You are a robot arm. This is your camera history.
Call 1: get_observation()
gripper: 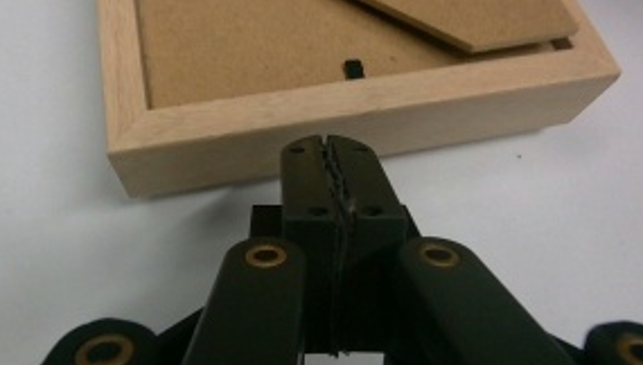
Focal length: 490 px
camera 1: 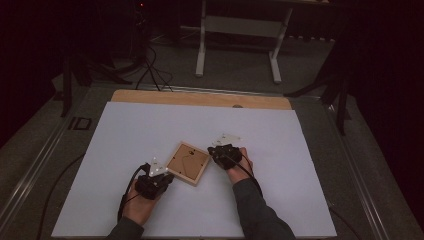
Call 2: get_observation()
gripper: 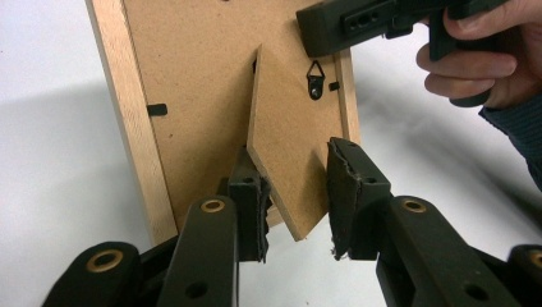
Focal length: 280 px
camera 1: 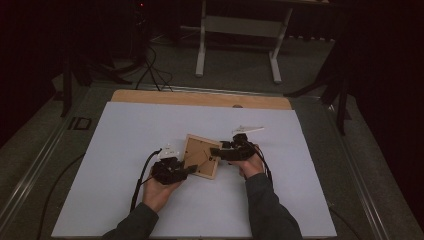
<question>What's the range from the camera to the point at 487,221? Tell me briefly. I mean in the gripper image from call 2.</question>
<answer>The depth of the point at 487,221 is 8.4 inches.</answer>
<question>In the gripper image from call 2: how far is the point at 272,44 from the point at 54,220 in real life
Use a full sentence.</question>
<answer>The vector from the point at 54,220 to the point at 272,44 has a length of 5.4 inches.</answer>
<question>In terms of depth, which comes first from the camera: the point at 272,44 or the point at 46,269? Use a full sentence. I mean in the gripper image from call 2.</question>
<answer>Checking the point at 272,44 against the point at 46,269, the one with less depth is the point at 46,269.</answer>
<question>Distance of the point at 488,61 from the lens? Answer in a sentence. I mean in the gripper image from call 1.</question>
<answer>The distance from the camera to the point at 488,61 comes out to 4.8 inches.</answer>
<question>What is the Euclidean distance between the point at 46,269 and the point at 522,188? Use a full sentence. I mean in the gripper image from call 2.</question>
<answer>Between the point at 46,269 and the point at 522,188, the distance is 14.1 inches.</answer>
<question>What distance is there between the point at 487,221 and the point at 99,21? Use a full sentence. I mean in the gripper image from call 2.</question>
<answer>The actual distance between the point at 487,221 and the point at 99,21 is close to 11.0 inches.</answer>
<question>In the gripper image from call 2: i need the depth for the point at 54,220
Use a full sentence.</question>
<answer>The distance between the lens and the point at 54,220 is 4.9 inches.</answer>
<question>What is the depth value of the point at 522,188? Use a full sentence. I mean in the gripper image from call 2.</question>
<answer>From the look of it, the point at 522,188 is 10.1 inches from the camera.</answer>
